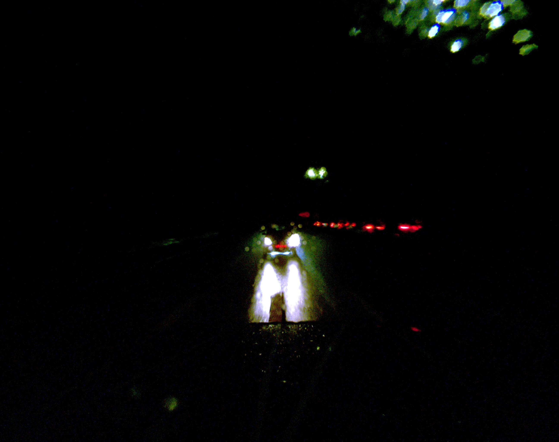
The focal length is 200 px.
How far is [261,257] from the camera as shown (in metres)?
9.38

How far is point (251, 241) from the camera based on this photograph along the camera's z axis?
17177mm

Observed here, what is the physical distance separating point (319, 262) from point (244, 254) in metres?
4.59

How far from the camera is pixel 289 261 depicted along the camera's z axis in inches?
341

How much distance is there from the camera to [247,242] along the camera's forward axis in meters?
16.6

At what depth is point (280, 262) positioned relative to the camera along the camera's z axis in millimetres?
9066

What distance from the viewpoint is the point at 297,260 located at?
845cm

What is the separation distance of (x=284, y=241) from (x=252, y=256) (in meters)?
1.80

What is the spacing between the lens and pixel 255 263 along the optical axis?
800cm

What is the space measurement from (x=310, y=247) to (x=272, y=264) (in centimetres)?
418

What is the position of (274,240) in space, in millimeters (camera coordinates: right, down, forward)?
(-278, 784, 8879)

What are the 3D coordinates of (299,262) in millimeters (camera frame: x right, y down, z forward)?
(774, 1601, 7951)

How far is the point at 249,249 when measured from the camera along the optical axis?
12148 mm

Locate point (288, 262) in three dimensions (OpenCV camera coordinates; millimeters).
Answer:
(296, 1600, 7942)

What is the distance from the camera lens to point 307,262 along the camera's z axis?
790 cm

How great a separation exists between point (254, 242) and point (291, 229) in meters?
6.34

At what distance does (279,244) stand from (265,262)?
147 centimetres

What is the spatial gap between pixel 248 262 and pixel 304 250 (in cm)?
378
